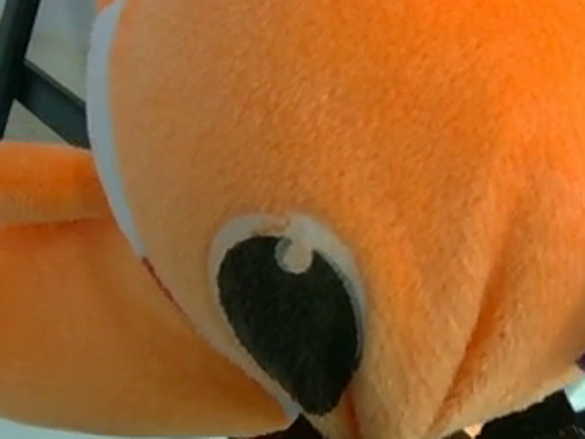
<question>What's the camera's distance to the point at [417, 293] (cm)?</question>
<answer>About 8.5 centimeters.</answer>
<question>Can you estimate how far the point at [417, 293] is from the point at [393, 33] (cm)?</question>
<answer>Looks like 2.8 centimeters.</answer>
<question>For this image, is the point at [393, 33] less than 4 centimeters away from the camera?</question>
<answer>Nope.</answer>
